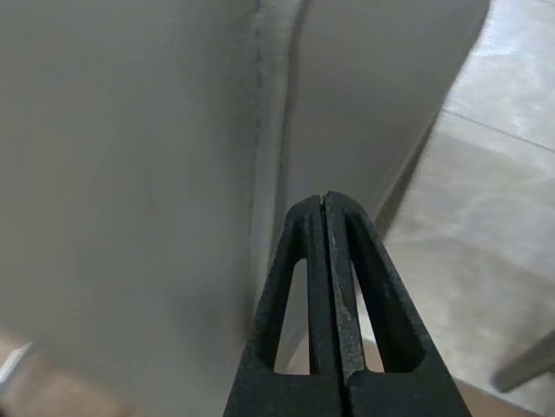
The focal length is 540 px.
How much extra depth does the spot at pixel (551, 72) have over the spot at pixel (499, 197)?

0.272 m

Estimate the distance from the camera to the spot at pixel (342, 4).

0.423 m

The spot at pixel (376, 117) — depth?

0.352 m

Does the spot at pixel (390, 15) appear deeper in the image than the spot at pixel (484, 272)?

No

How far does the camera sit from the spot at pixel (431, 96)?

0.367 m

So how far is the spot at pixel (551, 72) from the spot at pixel (376, 117)?

1.219 m

